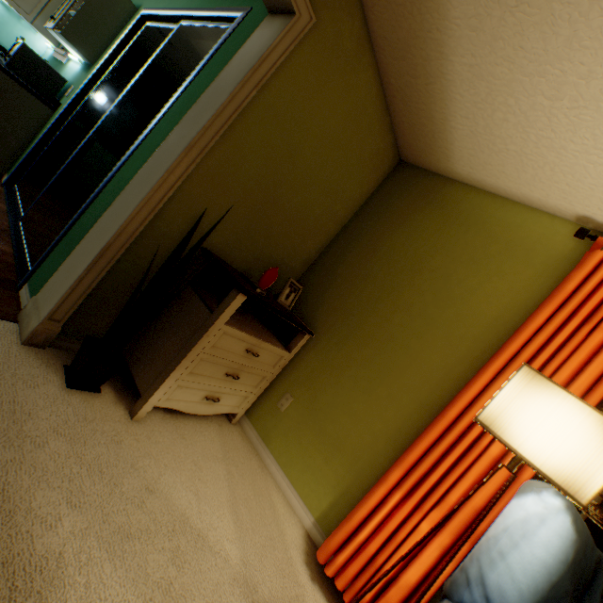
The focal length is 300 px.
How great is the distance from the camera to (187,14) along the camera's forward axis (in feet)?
7.28

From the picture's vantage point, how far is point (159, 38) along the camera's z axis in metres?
3.00

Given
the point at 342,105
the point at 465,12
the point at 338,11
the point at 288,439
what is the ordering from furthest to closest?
1. the point at 288,439
2. the point at 342,105
3. the point at 338,11
4. the point at 465,12

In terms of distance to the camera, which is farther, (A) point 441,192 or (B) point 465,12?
(A) point 441,192

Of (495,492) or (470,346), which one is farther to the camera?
(470,346)

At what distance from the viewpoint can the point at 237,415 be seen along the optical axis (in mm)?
2287

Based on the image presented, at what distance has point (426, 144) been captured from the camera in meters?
2.19

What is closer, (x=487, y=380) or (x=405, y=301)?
(x=487, y=380)

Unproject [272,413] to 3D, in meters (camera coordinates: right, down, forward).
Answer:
(-0.22, 0.84, 2.28)

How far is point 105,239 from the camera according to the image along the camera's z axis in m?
1.51

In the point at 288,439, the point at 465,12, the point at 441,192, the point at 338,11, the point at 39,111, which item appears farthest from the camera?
the point at 39,111

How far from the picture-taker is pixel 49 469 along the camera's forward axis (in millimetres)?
1120

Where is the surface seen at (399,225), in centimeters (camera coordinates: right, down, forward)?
(76, -59, 236)

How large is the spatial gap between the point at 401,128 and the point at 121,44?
278 centimetres

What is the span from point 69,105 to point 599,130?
4004 mm

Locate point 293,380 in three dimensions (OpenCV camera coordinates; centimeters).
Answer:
(-6, 60, 229)

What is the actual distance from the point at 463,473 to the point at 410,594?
0.63 meters

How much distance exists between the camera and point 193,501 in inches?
57.4

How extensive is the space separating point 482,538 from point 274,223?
1.93 m

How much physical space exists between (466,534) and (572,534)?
1.11 ft

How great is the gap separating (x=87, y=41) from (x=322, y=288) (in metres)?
3.27

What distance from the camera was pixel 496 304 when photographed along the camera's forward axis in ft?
6.10

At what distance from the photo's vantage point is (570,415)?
0.97 m
